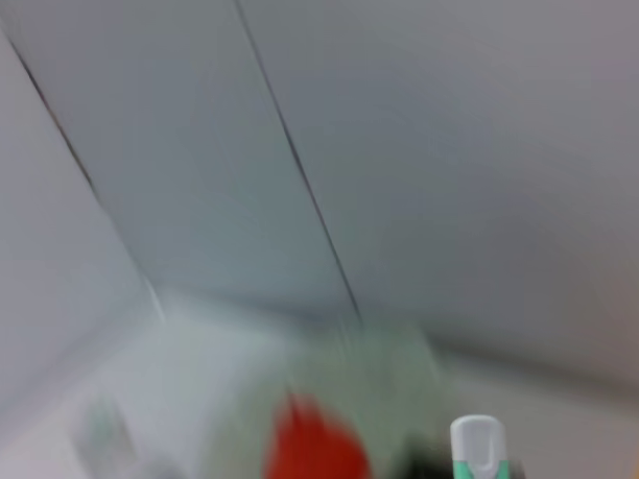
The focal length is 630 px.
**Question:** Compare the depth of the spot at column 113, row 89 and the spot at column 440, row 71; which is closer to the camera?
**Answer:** spot at column 440, row 71

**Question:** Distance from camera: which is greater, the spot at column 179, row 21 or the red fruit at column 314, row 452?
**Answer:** spot at column 179, row 21

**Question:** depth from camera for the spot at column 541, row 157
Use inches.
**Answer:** 18

